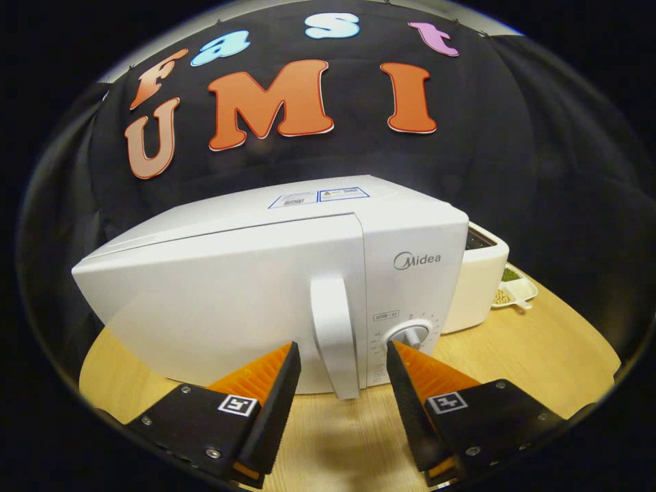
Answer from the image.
**Does the white boxy appliance at pixel (477, 279) appear closer to the camera than the vertical white handle at pixel (334, 335) in this picture? (Y/N)**
N

**Check whether the distance from the camera to the round dial at pixel (411, 336) is below 220 millimetres. (Y/N)**
Y

**Q: distance between the white microwave at pixel (225, 288) and the round dial at pixel (411, 336)? No need to be exact.**
around 142 millimetres

**Find the distance between the white boxy appliance at pixel (477, 279) and pixel (376, 152). No need to be exact.**
around 450 millimetres

**Is the camera more than 300 millimetres away from pixel (432, 173)? (Y/N)**
Y

